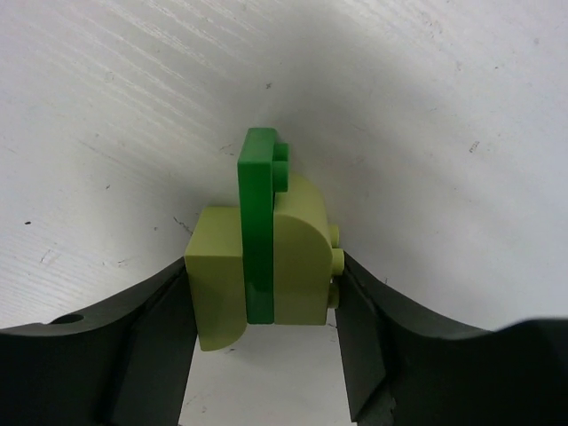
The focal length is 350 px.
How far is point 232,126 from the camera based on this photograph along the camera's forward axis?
121 millimetres

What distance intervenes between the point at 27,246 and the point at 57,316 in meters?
0.043

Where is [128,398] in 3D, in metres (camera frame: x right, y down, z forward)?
(-0.033, 0.038, 0.073)

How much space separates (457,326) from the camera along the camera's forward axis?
72 millimetres

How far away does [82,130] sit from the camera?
0.122 meters

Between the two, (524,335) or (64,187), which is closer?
(524,335)

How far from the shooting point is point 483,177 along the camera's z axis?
0.129m

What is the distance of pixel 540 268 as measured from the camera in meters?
0.151

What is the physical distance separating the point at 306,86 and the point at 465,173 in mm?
67

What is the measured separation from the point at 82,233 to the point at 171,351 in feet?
0.251

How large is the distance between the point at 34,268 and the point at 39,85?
0.085 meters

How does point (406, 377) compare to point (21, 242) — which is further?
point (21, 242)

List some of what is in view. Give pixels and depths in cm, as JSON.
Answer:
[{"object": "thin green plate", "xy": [259, 204], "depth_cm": 10.1}]

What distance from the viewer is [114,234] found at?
14.6cm

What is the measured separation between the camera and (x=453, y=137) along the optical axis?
121mm

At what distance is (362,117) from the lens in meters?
0.118

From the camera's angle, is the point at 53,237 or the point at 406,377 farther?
the point at 53,237

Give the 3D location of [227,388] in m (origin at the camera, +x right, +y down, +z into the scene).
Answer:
(-0.033, 0.099, 0.201)
